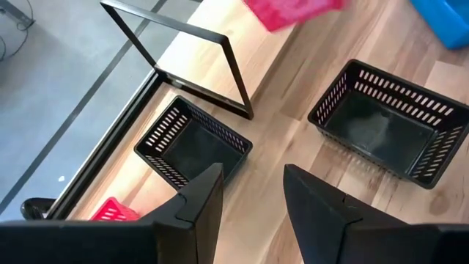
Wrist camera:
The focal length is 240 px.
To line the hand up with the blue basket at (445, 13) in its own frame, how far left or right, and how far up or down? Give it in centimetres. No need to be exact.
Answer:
29 cm right; 10 cm up
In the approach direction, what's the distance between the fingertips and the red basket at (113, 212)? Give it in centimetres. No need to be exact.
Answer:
20 cm
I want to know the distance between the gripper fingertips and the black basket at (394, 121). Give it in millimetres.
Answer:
321 mm
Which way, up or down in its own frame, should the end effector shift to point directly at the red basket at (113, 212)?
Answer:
down
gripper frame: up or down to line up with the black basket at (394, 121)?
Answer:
down
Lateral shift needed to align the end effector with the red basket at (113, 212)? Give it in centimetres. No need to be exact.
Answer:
20 cm left
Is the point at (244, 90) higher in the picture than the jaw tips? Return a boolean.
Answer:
true
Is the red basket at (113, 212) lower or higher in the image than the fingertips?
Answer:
lower
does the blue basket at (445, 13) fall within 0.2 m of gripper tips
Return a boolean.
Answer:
false
